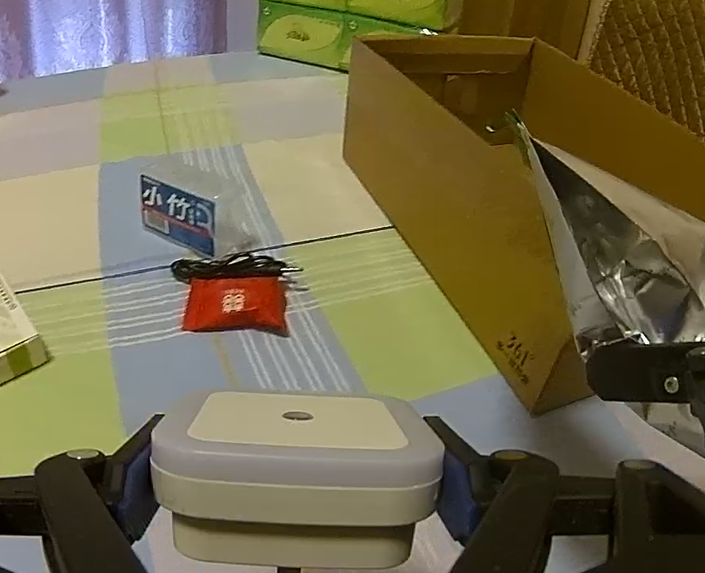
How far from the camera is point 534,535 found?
7.6 centimetres

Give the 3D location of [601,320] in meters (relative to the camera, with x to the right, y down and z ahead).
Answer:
(0.083, 0.011, 0.186)

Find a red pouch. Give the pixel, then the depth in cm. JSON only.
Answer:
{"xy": [233, 307], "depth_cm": 38.6}

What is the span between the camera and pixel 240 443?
4.25 inches

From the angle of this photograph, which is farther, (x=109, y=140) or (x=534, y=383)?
(x=109, y=140)

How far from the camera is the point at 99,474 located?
3.89 inches

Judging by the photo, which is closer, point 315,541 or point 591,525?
point 591,525

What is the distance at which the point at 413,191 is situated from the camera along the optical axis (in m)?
0.456

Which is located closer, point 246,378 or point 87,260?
point 246,378

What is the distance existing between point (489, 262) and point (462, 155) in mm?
72

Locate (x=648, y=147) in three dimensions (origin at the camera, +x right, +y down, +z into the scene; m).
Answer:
(0.263, -0.121, 0.468)

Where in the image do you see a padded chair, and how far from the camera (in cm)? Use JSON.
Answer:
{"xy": [703, 70], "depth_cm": 77.8}

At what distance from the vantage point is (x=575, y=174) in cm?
18.4

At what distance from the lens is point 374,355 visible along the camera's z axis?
389 mm

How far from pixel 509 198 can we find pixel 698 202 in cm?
21.5

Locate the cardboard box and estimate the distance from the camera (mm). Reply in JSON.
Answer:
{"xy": [440, 206], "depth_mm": 420}

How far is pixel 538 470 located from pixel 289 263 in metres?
0.367

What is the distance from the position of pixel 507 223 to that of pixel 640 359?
184mm

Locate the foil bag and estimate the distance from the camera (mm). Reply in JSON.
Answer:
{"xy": [632, 261], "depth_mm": 181}

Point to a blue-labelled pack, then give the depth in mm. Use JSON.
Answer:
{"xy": [186, 213], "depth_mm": 430}

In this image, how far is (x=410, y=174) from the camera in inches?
17.82

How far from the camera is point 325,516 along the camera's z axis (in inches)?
4.28
